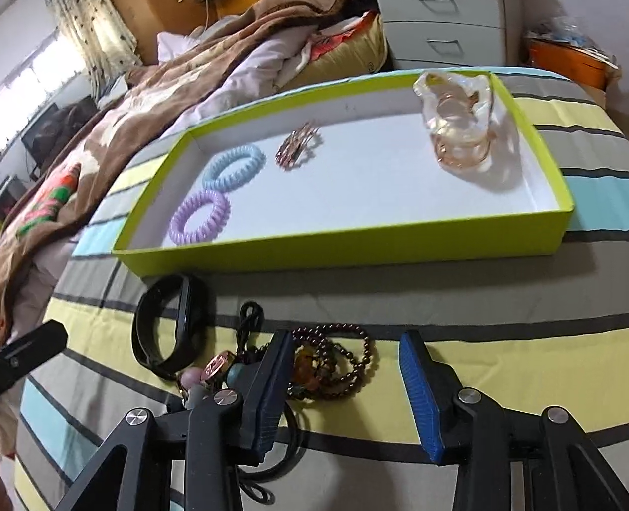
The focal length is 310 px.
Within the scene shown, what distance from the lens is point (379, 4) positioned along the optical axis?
27.05 inches

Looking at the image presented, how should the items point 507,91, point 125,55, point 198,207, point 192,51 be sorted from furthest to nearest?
point 125,55
point 192,51
point 198,207
point 507,91

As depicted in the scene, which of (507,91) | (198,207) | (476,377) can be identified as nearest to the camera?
(476,377)

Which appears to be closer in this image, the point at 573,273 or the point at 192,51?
the point at 573,273

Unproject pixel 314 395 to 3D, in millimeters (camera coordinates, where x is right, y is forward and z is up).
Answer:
(-1, 121, -60)

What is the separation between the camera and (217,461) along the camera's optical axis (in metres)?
0.05

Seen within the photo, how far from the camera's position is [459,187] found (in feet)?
0.52

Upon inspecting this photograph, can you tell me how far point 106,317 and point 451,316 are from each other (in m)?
0.24

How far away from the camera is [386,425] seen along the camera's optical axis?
0.11 metres

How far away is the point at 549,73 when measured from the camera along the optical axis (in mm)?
209

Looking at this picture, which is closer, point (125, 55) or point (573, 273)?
point (573, 273)

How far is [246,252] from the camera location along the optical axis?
0.502ft

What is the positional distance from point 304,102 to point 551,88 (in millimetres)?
233

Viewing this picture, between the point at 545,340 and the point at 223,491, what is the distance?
0.13 m

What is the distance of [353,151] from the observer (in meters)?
0.21

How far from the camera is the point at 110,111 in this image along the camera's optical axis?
3.874ft

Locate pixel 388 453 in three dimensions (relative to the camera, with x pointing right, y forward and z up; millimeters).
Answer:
(27, 99, -77)

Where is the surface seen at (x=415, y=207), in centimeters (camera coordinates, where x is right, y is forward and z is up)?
(5.5, 16.1, 2.7)

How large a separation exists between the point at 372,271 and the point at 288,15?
966 mm

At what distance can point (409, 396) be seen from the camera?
9.6 cm

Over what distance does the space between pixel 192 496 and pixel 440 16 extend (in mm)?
990

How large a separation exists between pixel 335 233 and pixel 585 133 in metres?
0.21

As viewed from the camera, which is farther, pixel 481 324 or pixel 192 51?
pixel 192 51
